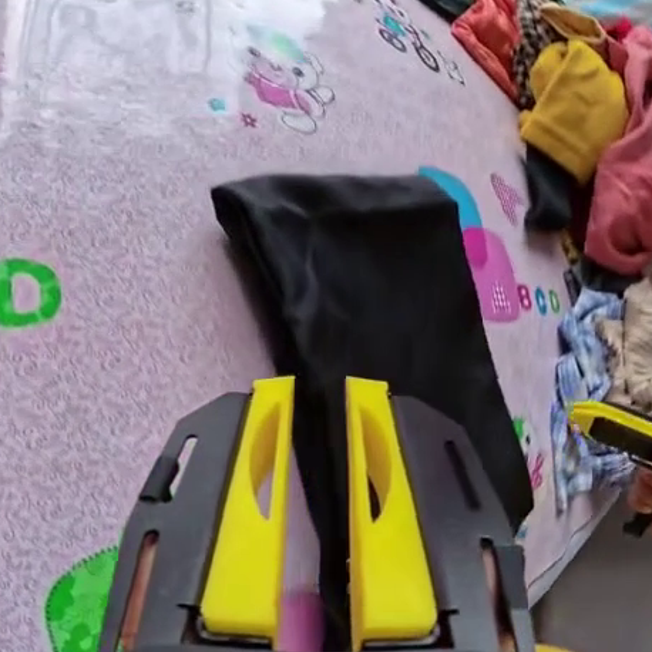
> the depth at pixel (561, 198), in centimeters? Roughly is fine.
Roughly 68 centimeters
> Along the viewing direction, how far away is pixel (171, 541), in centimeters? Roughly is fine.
Roughly 7 centimeters
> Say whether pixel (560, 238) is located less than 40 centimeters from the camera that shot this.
No
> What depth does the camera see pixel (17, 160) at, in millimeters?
Roughly 214 millimeters
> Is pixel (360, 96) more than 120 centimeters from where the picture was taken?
No
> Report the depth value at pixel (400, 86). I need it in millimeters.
Roughly 525 millimeters
